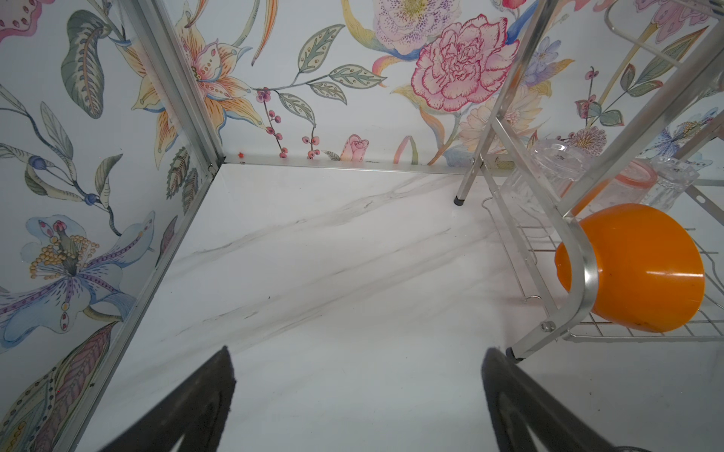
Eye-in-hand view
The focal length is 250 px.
The orange bowl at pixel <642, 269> is on the left or the right of the end effector? Tell me briefly.
Should be right.
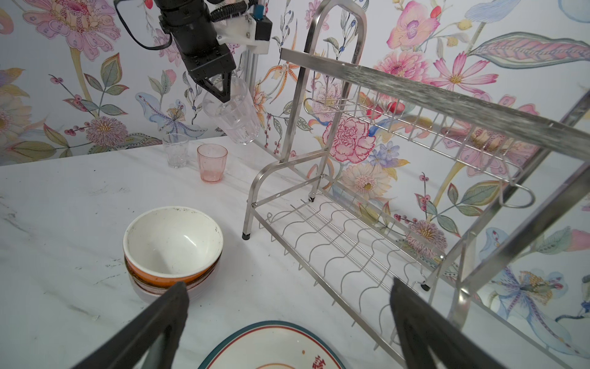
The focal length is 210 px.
The teal-rimmed sunburst plate at pixel <271, 345> is on the left or the right of the end effector? Tell me briefly.
Should be left.
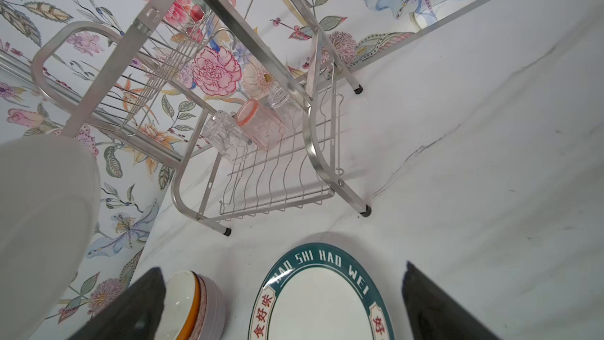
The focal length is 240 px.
The teal-lettered plate at pixel <317, 311> is on the left or the right of the end effector? Tell me briefly.
Should be right.
